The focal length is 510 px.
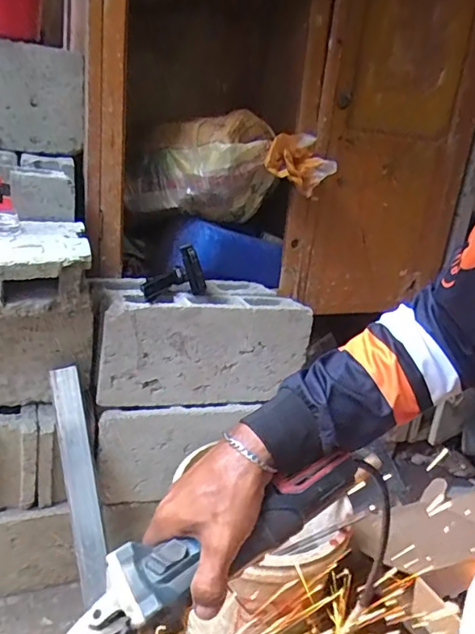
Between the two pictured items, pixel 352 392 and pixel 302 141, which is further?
pixel 302 141

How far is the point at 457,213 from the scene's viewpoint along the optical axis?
133.9cm

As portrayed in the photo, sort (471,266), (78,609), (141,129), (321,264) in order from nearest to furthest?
(471,266), (78,609), (321,264), (141,129)

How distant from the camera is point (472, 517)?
103.6cm

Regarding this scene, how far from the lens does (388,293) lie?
4.417 feet

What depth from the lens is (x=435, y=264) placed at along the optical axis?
1382mm

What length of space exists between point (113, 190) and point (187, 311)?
299 millimetres

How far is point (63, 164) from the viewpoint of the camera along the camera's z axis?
1019 mm

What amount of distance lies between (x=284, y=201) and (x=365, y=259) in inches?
9.92

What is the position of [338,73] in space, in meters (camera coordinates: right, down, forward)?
(0.215, -0.520, 1.088)

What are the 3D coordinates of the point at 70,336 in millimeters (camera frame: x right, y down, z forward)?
(-292, 35, 889)

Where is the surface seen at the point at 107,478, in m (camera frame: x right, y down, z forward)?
(-0.240, 0.298, 0.939)

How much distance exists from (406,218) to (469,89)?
33.1 centimetres

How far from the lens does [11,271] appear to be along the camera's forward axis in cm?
73.8

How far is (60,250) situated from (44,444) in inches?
13.45

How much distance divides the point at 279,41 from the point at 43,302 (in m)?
1.100

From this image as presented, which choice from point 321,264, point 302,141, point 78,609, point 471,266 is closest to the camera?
point 471,266

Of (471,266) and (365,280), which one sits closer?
(471,266)

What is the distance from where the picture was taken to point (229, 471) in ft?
1.269

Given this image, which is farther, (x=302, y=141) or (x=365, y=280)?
(x=365, y=280)

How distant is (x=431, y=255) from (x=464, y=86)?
418 mm

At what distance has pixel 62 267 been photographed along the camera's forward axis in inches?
30.34

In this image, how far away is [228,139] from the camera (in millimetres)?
1044
